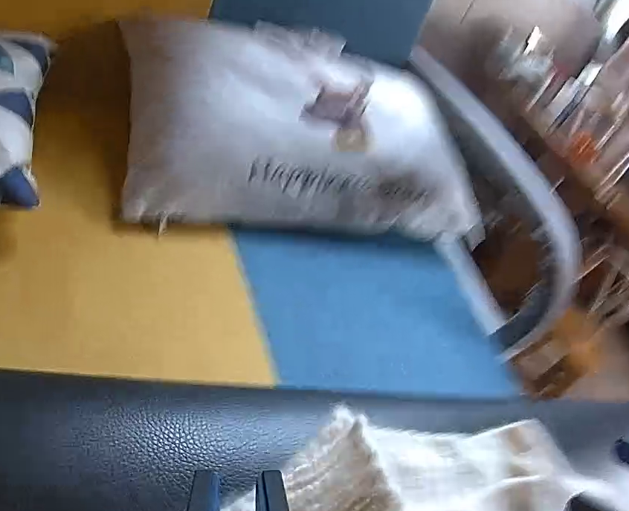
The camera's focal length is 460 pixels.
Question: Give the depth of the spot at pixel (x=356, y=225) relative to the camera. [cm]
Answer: 58.9 cm

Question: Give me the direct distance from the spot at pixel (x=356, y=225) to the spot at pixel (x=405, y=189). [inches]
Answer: 3.5 in

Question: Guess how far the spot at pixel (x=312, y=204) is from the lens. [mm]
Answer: 548 mm

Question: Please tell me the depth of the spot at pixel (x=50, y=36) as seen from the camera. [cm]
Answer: 50.9 cm

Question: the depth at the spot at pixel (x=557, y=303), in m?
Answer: 0.530 m

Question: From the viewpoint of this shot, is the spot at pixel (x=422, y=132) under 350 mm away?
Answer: no

